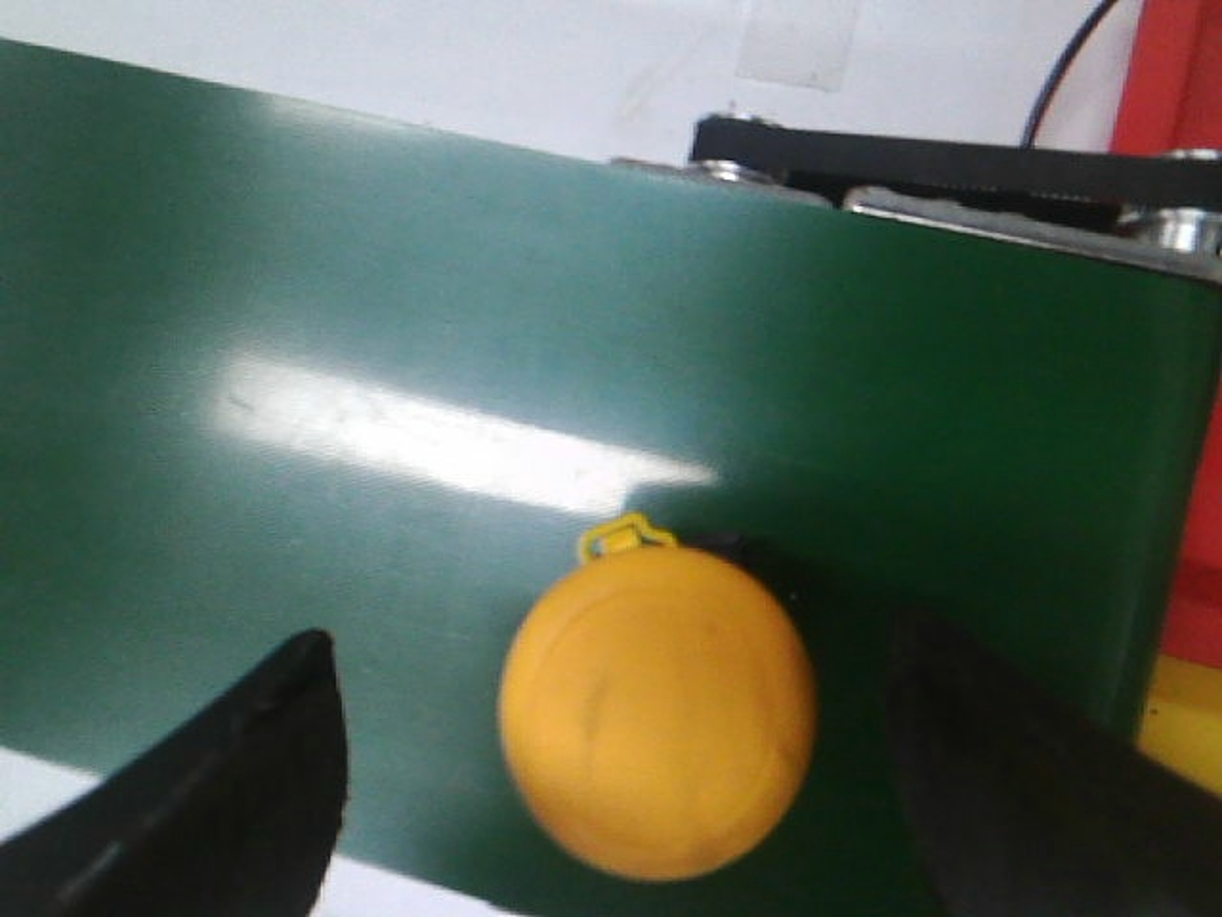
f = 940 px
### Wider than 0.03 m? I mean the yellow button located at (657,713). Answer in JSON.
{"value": true}

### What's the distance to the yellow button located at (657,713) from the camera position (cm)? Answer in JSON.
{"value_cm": 13}

